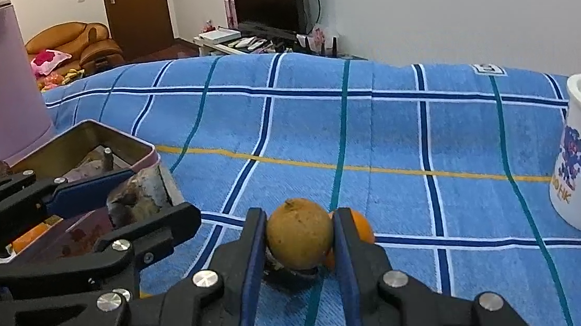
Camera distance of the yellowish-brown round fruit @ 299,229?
about 105 mm

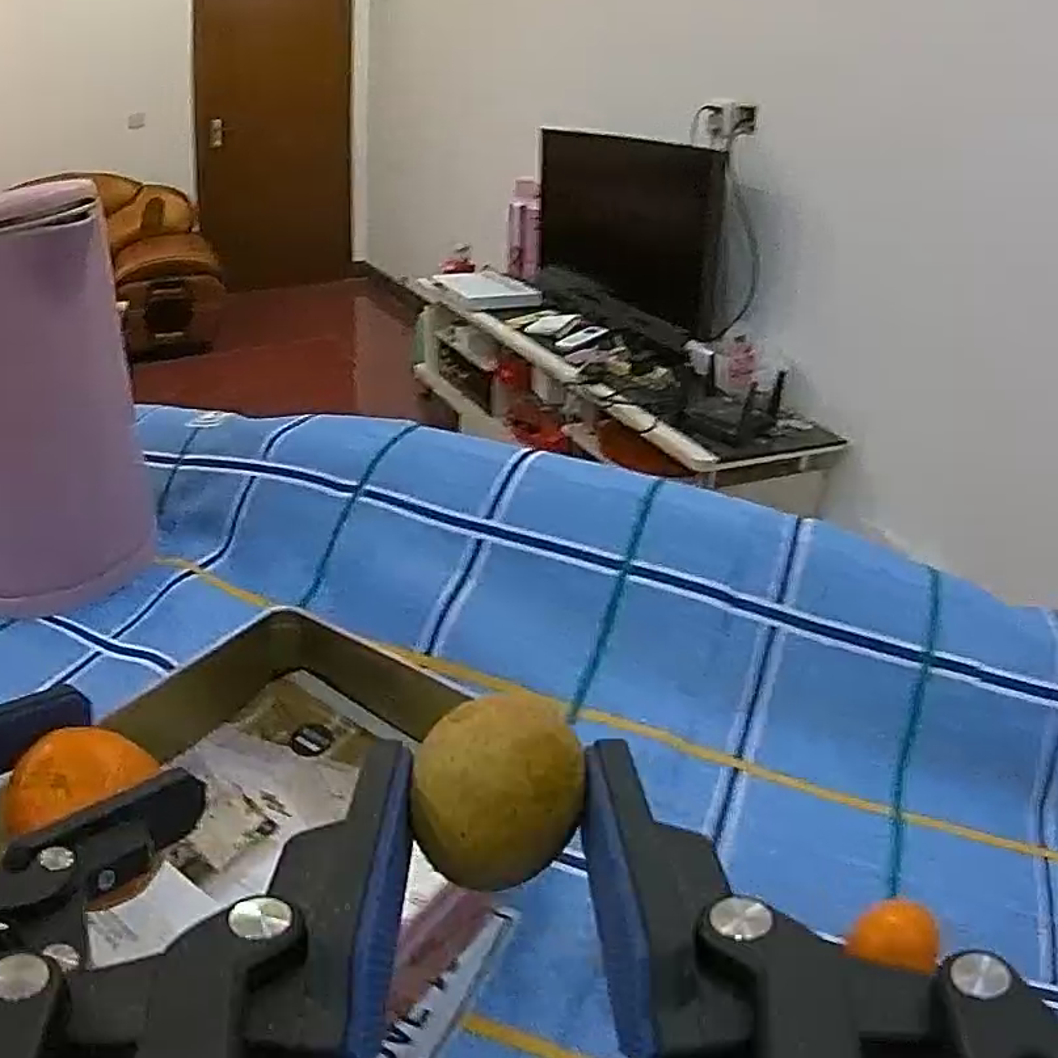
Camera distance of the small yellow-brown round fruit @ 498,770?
about 106 mm

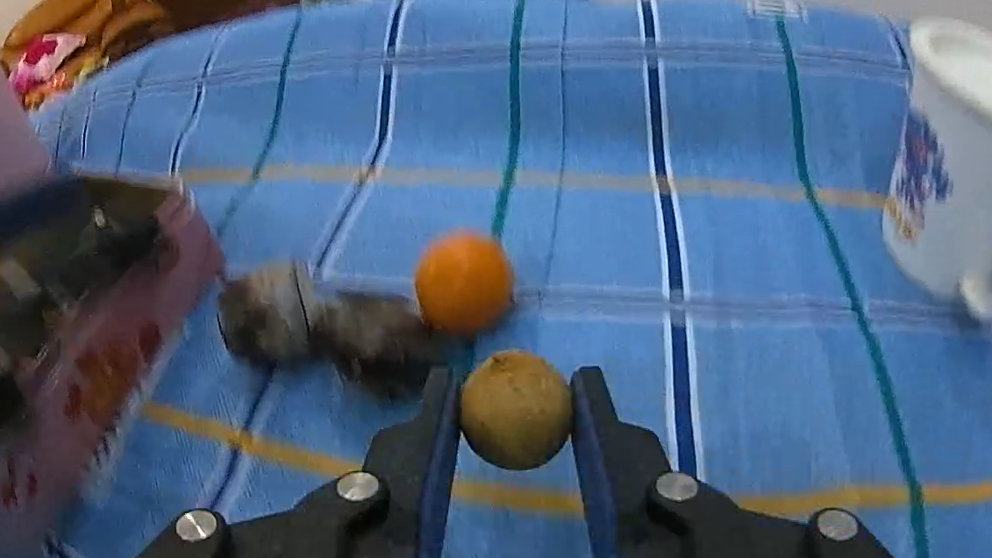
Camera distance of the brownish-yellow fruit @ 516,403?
about 105 mm

